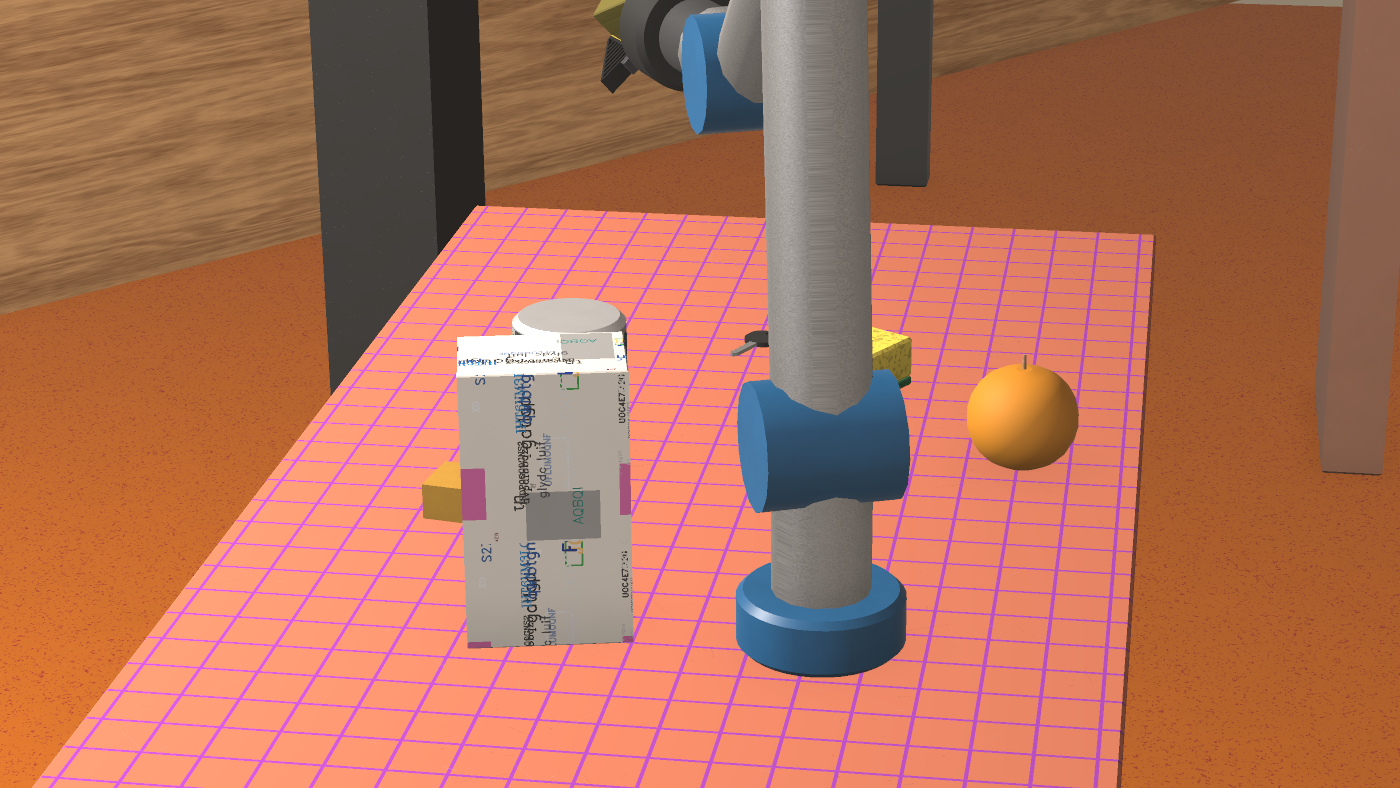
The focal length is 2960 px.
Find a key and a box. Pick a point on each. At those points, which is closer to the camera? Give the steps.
Key: pixel (752, 342), depth ~ 217.2 cm
Box: pixel (545, 489), depth ~ 167.8 cm
Depths: 167.8 < 217.2
Closer to the camera: box
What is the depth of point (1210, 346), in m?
4.372
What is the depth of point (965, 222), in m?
4.929
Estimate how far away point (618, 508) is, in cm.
168.6
